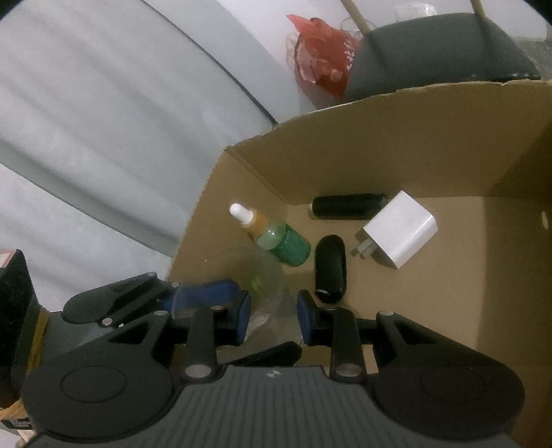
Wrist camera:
lens-to-spot at (x=90, y=151) distance - 657 mm
lens-to-spot at (x=344, y=305) distance - 198 mm
nearer the camera, the spot at (x=358, y=91) or the spot at (x=466, y=246) - The spot at (x=466, y=246)
d_depth(the spot at (x=68, y=279), the spot at (x=451, y=404)) - 691 mm
the spot at (x=296, y=54) distance to camera - 812 mm
distance the spot at (x=68, y=279) to the spot at (x=90, y=151) - 485 mm
